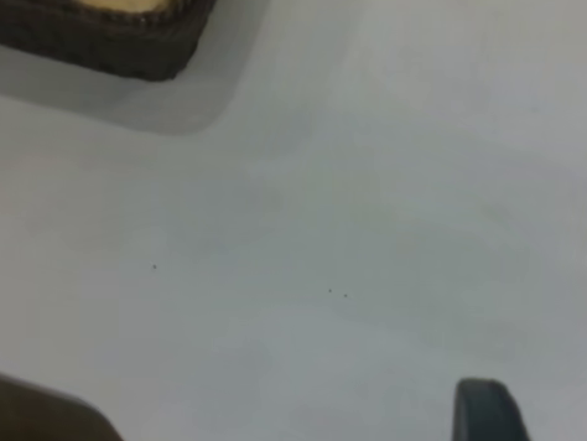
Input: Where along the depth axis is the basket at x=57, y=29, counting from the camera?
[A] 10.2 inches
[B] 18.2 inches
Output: [B]
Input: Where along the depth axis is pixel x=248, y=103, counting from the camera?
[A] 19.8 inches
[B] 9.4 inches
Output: [A]
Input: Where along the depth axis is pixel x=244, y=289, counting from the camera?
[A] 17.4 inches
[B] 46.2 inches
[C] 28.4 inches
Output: [A]
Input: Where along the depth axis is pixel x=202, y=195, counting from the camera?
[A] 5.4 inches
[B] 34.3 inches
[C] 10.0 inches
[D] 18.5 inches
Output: [D]
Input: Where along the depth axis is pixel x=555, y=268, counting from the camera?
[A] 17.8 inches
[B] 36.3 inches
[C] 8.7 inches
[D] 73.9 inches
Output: [A]
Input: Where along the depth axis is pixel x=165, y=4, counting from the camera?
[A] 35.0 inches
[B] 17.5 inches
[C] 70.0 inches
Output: [B]
